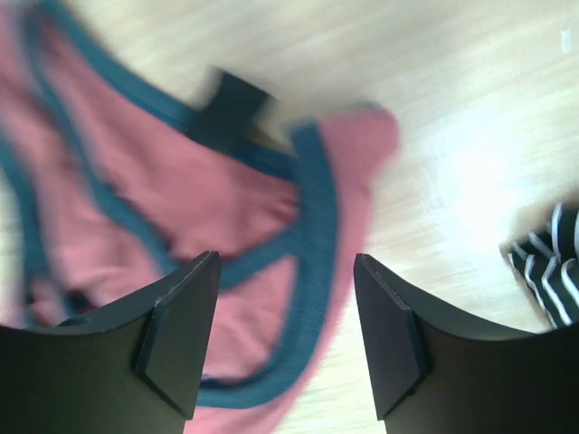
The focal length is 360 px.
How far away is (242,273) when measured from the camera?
218 millimetres

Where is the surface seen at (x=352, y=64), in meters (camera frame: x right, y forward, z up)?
(0.030, 0.175, 0.075)

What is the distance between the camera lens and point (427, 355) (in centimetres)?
7.0

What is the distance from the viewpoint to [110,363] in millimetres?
61

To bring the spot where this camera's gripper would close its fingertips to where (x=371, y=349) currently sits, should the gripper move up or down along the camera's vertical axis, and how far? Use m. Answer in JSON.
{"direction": "down", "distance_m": 0.026}

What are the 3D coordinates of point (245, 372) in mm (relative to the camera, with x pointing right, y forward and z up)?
(-31, 240, -106)

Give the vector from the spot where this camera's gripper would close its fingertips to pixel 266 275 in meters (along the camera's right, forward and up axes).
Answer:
(-0.012, 0.067, -0.018)

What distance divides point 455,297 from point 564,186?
0.079 meters

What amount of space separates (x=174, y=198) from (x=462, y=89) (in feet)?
0.545

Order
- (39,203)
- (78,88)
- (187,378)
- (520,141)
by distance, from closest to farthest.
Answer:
(187,378) → (520,141) → (78,88) → (39,203)

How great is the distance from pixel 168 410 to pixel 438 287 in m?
0.160

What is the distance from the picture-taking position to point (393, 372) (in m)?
0.092

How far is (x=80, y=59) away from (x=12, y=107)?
5.7cm

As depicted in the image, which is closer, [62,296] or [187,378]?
[187,378]

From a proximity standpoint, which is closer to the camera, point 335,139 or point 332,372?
point 335,139

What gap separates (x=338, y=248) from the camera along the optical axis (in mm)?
203

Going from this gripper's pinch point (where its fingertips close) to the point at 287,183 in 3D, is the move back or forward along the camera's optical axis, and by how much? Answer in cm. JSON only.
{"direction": "forward", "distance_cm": 4.8}

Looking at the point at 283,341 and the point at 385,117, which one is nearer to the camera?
the point at 385,117

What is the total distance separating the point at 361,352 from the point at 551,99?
17.0 cm

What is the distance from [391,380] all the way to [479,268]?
127 mm

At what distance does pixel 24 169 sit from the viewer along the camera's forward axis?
221 millimetres

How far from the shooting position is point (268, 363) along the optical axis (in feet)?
0.768

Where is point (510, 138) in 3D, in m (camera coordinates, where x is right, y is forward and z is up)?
(0.108, 0.173, 0.038)

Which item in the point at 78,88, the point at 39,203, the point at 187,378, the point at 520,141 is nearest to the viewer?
the point at 187,378

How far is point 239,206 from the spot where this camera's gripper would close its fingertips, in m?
0.067

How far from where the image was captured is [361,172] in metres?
0.189

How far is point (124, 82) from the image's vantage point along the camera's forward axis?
0.196m
